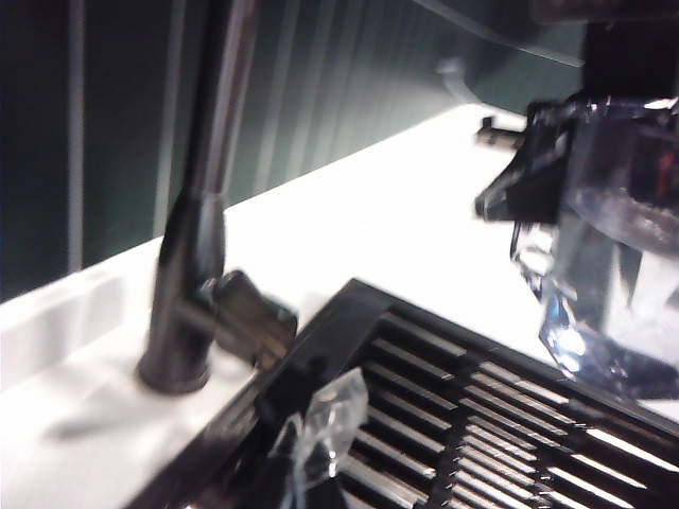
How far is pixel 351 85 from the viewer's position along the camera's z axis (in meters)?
0.632

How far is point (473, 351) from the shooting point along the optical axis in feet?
1.555

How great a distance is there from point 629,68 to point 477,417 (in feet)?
1.148

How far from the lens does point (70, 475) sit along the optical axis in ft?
0.842

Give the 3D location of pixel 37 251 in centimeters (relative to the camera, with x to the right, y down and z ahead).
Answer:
(-18.1, -0.2, 28.2)

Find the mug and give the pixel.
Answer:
(627,266)

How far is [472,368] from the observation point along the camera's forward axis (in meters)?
0.466

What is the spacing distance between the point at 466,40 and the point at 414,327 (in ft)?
3.190

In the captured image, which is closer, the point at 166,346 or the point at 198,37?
the point at 166,346

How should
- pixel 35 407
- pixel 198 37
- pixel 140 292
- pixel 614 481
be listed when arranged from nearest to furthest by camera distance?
pixel 35 407
pixel 198 37
pixel 140 292
pixel 614 481

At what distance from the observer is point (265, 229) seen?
53.4 centimetres

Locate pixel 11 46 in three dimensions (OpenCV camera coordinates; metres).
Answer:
(-0.154, -0.096, 0.218)

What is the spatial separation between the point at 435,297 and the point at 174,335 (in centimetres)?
32.1

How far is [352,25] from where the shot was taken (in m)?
0.563

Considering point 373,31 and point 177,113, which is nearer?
point 177,113

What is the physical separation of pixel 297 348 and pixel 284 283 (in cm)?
10.7

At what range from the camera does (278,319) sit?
0.264 m

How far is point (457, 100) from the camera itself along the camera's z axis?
4.763 feet
